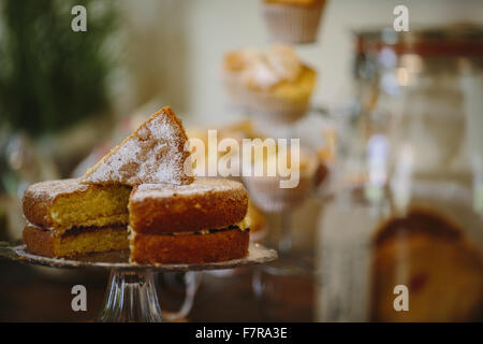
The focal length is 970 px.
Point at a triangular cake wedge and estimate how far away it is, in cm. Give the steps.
Pixel: (146, 155)
Endpoints: (83, 182), (186, 137)
Apparent size = √((186 - 83)² + (182 - 137)²) = 112 px
Physical size ≈ 9.8 cm
Distance = focal length × physical size / apparent size = 970 × 9.8 / 112 = 84.9 cm
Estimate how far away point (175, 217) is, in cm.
82.7
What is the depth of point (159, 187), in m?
0.836
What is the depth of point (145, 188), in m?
0.834
